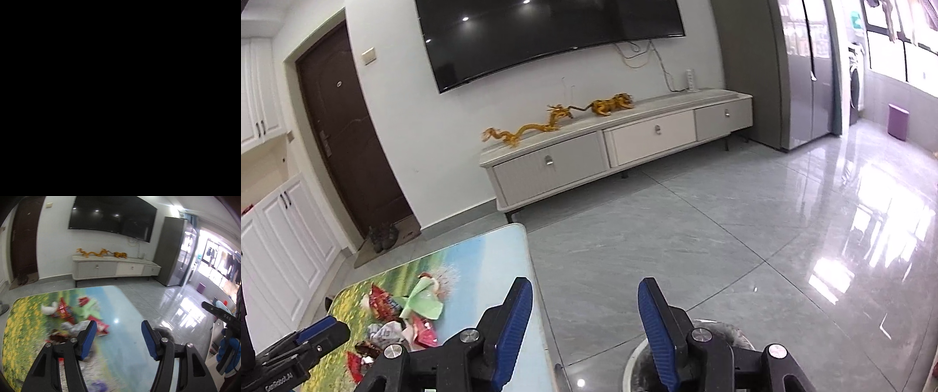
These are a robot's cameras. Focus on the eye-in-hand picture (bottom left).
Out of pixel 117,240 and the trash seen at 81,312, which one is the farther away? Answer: pixel 117,240
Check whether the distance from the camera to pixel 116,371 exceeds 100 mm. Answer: yes
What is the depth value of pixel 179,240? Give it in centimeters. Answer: 136.8 cm
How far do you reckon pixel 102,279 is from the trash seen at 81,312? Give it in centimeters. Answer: 138.2 cm
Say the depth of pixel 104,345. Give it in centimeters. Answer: 23.1 cm
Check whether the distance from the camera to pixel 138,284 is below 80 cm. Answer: no
